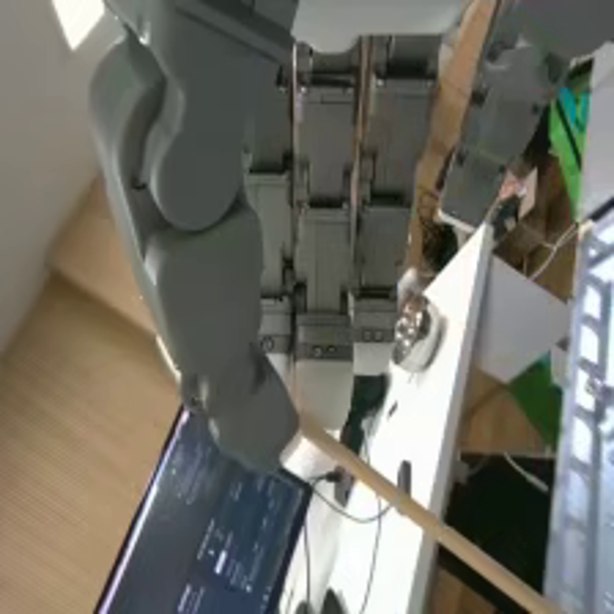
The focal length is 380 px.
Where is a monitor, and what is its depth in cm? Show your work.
Pixel: (206, 522)
Opposite edges: (139, 511), (285, 573)
Span in the image = sqrt((285 - 139)^2 + (573 - 511)^2) = 159 px
Physical span: about 32.3 cm
Distance from the camera = focal length * physical span / span in the image = 380 * 32.3 / 159 = 77.2 cm
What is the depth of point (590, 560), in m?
0.19
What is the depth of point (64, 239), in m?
2.48
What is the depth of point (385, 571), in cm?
53.7
